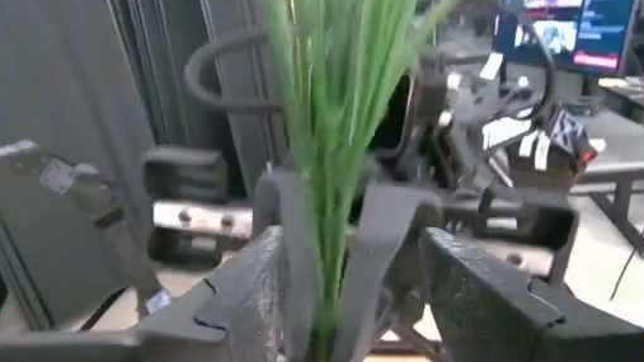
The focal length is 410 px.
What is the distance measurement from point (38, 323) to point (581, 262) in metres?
2.728

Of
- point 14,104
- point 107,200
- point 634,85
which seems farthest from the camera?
point 634,85

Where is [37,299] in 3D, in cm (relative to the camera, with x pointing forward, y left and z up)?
(201.9, 139.8, -58.0)

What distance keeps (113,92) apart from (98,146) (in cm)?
29.1

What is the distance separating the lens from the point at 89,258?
2166mm

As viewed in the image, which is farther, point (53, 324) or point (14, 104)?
point (53, 324)

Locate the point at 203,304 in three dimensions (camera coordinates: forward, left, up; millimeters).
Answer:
(66, 19, -20)

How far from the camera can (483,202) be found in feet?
0.593

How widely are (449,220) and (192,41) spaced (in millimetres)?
2618

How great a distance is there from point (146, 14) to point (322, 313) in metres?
2.521

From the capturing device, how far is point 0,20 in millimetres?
1668

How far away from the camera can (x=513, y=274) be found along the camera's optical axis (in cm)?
7.7

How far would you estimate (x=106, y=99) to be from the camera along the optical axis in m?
2.072

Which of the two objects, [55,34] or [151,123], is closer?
[55,34]

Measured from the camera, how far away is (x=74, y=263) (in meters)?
2.105

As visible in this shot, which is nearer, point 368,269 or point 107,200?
point 368,269

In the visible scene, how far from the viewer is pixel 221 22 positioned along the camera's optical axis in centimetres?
252.1

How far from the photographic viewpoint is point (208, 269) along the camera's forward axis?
19.4 cm

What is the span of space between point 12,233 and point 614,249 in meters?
2.960

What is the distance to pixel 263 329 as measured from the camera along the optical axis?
0.268 ft

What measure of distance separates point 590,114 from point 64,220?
2.293 metres

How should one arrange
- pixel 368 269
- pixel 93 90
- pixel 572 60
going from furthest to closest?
pixel 93 90, pixel 572 60, pixel 368 269

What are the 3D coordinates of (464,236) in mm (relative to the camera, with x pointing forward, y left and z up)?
(184, -63, -25)
